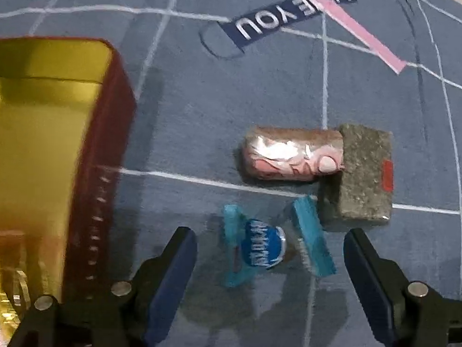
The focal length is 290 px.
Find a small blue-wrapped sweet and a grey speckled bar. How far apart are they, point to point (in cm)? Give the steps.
Small blue-wrapped sweet: pixel (270, 243), depth ≈ 13.0 cm
Grey speckled bar: pixel (363, 178), depth ≈ 15.0 cm
Difference across the image ≈ 5.8 cm
Depth difference = 15.0 − 13.0 = 2.0 cm
Total distance = √(difference across the image² + depth difference²) = √(5.8² + 2.0²) = 6.1 cm
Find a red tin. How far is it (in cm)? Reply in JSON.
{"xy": [107, 159], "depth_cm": 12.8}
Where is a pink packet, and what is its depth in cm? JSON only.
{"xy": [288, 155], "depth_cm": 14.0}
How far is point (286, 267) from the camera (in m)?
0.15
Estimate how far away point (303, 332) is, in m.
0.14
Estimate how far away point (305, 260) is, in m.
0.13
